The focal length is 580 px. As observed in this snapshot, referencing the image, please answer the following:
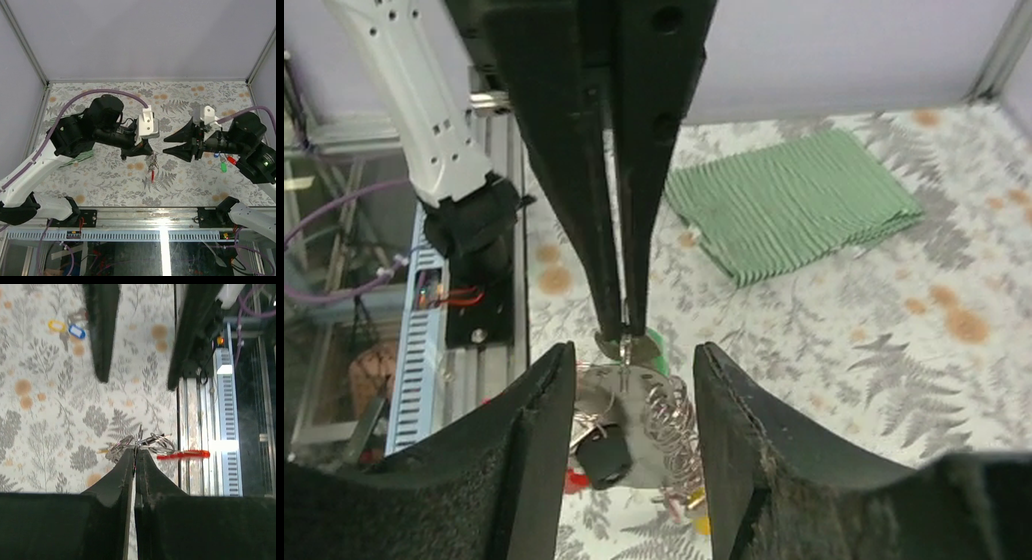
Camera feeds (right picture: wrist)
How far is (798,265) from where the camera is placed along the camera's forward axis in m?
0.669

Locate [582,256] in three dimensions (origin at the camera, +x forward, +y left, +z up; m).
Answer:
(0.179, 0.023, 0.007)

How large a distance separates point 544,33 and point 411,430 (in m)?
0.501

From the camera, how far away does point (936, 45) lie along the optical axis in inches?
34.15

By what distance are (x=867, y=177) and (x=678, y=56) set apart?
2.205 feet

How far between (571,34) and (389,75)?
14.63 inches

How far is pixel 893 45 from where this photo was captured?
85.5 cm

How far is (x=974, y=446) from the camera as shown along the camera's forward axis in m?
0.555

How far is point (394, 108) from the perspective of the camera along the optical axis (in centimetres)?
45.8

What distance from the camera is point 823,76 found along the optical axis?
2.889 ft

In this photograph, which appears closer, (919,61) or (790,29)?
(790,29)

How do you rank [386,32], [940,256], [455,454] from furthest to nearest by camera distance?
[940,256], [386,32], [455,454]

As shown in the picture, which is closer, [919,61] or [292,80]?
[292,80]

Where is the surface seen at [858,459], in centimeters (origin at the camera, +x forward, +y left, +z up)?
(7.5, -2.6, -2.3)

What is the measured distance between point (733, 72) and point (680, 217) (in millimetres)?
275

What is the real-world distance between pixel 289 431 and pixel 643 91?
550 mm

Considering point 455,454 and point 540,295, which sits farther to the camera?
point 540,295

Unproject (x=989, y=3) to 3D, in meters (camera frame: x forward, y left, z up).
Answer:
(0.825, -0.466, 0.389)

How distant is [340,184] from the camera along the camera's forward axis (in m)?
0.736

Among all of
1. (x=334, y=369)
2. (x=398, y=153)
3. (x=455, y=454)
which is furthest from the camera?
(x=398, y=153)

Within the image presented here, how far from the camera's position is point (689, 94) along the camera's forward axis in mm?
152

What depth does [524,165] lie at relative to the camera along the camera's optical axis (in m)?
0.764

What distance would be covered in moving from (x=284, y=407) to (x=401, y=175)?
13.31 inches
